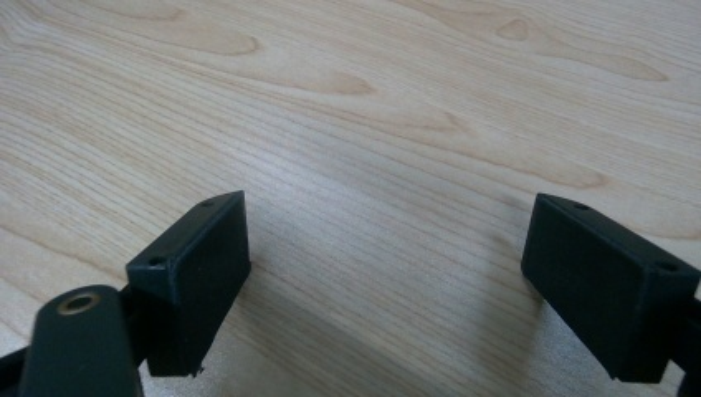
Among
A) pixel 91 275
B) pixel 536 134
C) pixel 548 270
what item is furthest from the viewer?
pixel 536 134

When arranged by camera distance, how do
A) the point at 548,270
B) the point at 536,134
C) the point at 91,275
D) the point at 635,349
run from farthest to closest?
1. the point at 536,134
2. the point at 91,275
3. the point at 548,270
4. the point at 635,349

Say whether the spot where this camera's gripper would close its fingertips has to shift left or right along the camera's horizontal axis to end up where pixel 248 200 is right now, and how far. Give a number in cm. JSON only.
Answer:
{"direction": "left", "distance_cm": 4.1}

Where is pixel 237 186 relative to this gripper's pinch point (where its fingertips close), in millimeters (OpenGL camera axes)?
(-45, 10, -3)

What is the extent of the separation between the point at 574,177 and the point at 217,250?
0.361 ft

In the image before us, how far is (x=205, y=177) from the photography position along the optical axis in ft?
0.385

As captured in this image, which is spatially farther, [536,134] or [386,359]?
[536,134]

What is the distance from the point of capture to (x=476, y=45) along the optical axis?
144 millimetres

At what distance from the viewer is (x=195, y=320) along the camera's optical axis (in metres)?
0.068

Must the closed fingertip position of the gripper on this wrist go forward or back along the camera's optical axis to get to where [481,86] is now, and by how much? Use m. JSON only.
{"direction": "forward", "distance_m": 0.022}

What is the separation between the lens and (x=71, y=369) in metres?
0.046

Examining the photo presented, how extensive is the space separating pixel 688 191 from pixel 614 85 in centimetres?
4.6

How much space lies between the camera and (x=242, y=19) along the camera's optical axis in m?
0.153

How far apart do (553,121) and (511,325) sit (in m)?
0.074

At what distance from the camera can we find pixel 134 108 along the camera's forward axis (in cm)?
13.1

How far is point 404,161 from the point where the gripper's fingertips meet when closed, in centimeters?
2.2

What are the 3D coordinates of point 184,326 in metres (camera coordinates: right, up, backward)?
(-0.030, -0.023, -0.064)

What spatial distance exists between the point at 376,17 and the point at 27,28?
0.486ft

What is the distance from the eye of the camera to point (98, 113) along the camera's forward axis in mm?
130

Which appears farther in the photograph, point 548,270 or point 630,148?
point 630,148

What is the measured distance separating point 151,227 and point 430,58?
0.117 m

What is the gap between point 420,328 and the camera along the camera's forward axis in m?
0.095

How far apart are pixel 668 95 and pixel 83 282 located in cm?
20.5

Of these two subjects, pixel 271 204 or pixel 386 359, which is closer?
pixel 386 359

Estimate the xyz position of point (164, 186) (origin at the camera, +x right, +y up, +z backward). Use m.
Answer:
(-0.060, 0.004, -0.116)

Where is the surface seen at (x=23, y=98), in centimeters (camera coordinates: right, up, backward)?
(-12.2, 3.7, -13.4)

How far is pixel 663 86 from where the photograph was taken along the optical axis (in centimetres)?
13.3
